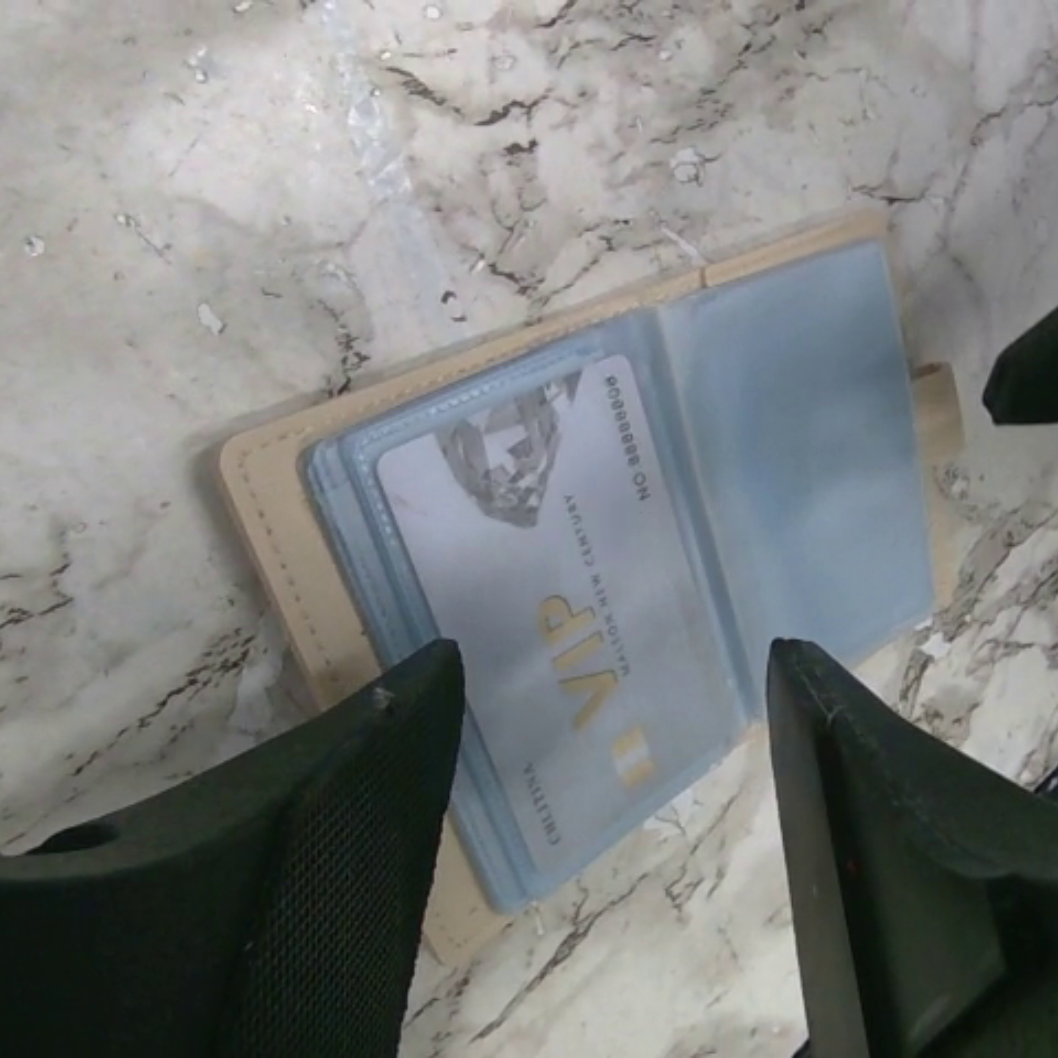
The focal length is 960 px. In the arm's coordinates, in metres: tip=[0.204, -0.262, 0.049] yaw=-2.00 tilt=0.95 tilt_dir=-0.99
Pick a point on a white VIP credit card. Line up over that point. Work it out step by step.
White VIP credit card: at (525, 490)
Spot straight below the gripper: (523, 629)
Error right in the image ≈ 0.001 m
Error up in the image ≈ 0.025 m
Image right, in the arm's axes = (cos(yaw), sin(yaw)) = (cos(-2.00), sin(-2.00)) = (-0.416, -0.909)
Image up, in the arm's axes = (-sin(yaw), cos(yaw)) = (0.909, -0.416)
Move = error right × image right + error up × image up = 0.001 × (-0.416, -0.909) + 0.025 × (0.909, -0.416) = (0.022, -0.011) m
Goal = tip + move = (0.204, -0.262) + (0.022, -0.011) = (0.226, -0.273) m
Distance to move = √(0.022² + (-0.011)²) = 0.025 m
Lined up to begin with (within 0.02 m)? 0.025 ≥ 0.02, so no
